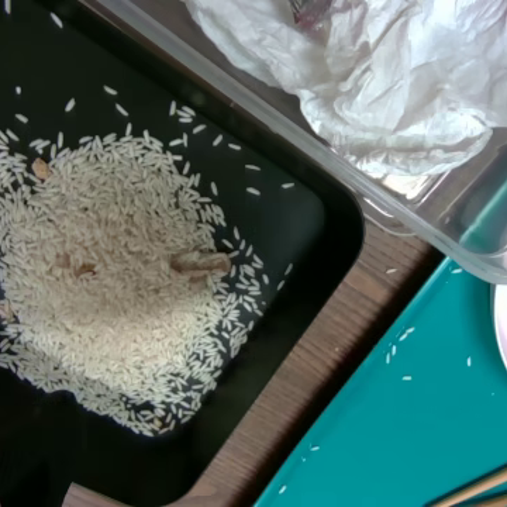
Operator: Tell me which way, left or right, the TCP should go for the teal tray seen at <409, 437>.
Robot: right
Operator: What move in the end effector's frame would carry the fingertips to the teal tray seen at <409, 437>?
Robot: right: 2.6 inches, down: 6.0 inches and forward: 5.3 inches
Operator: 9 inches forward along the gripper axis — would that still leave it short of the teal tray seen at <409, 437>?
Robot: no
